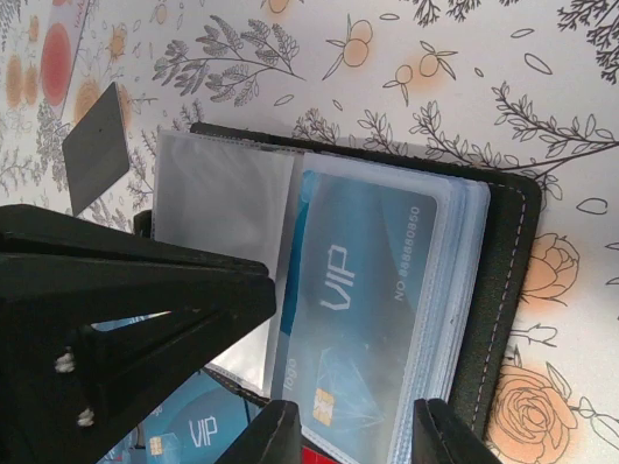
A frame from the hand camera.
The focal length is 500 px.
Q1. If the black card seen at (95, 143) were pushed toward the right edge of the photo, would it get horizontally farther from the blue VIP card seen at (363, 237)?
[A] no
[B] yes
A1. A

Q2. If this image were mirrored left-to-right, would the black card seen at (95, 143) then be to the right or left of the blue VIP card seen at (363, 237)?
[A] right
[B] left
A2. A

